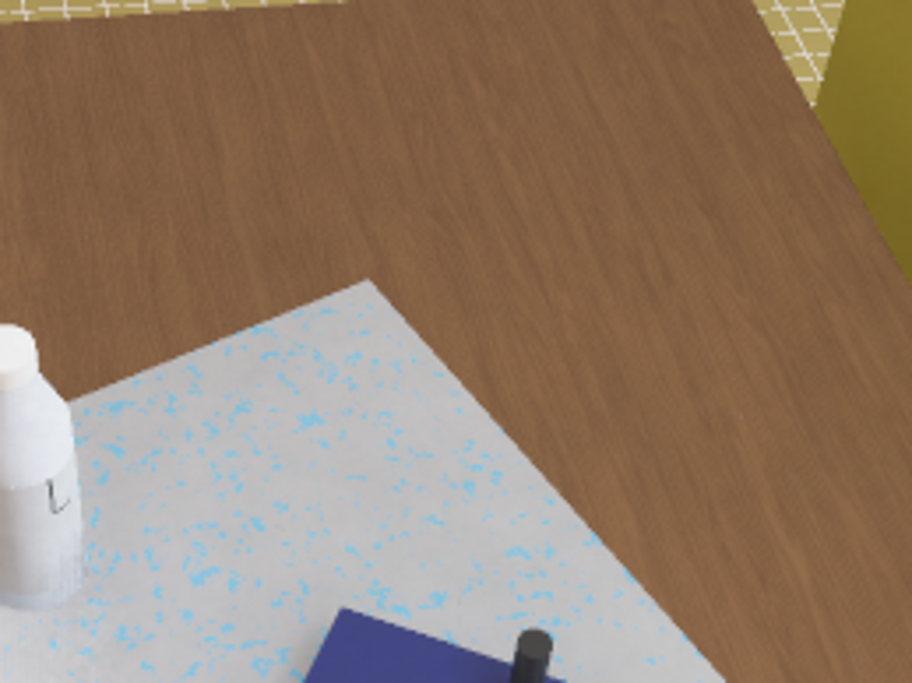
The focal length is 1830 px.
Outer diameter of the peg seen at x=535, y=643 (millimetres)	17
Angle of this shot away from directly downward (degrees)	44
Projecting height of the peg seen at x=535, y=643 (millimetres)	67
